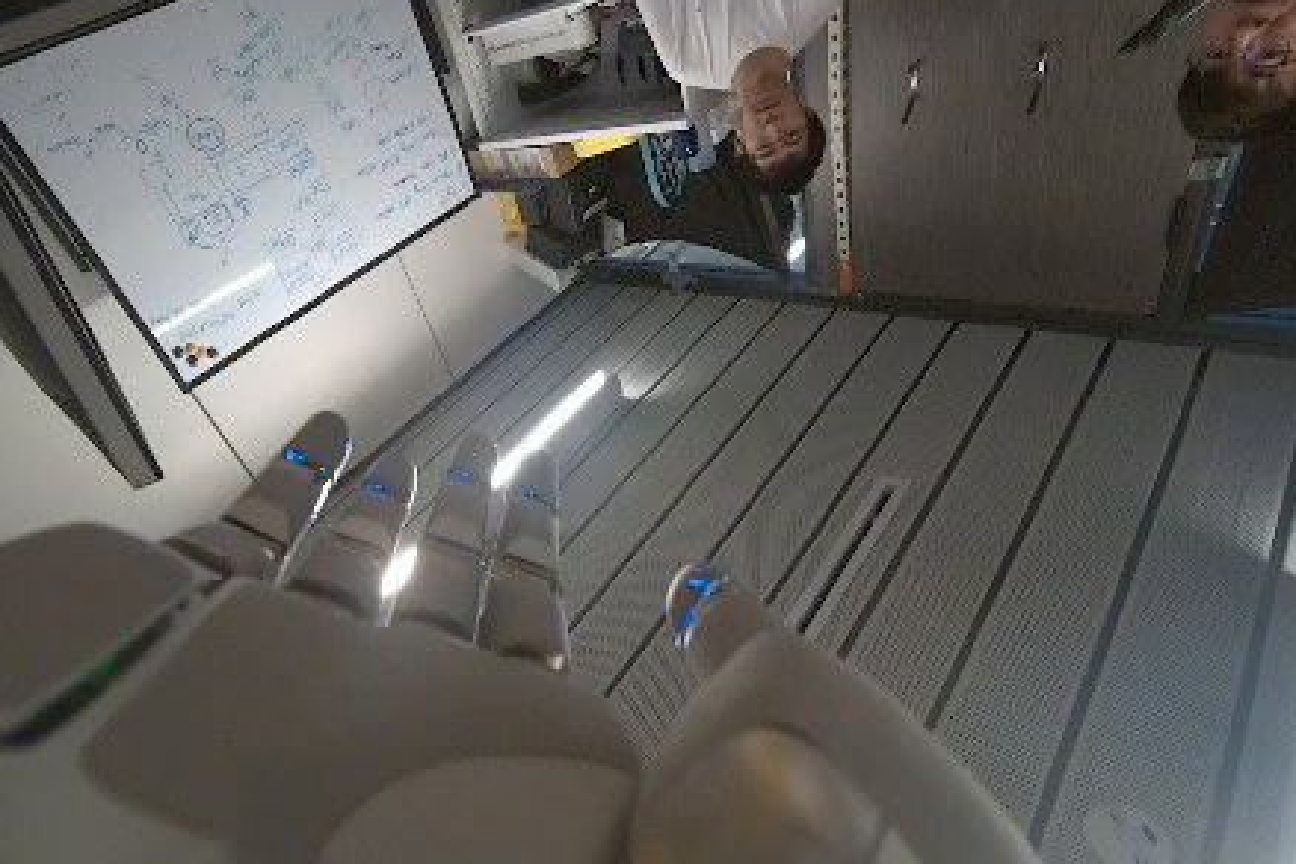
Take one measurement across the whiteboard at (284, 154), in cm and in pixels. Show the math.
Physical span ≈ 109.8 cm
Endpoints: (74, 236), (444, 93)
Span in pixels = √((444 - 74)² + (236 - 93)²) = 397 px
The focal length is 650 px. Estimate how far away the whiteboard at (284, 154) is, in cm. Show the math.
Depth = focal length · physical span / span in pixels = 650 · 109.8 / 397 = 179.8 cm
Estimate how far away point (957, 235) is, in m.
1.886
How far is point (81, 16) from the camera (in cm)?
150.6
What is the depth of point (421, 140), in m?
2.069
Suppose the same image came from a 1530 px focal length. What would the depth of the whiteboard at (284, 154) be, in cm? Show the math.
Depth = focal length · physical span / span in pixels = 1530 · 109.8 / 397 = 423.2 cm
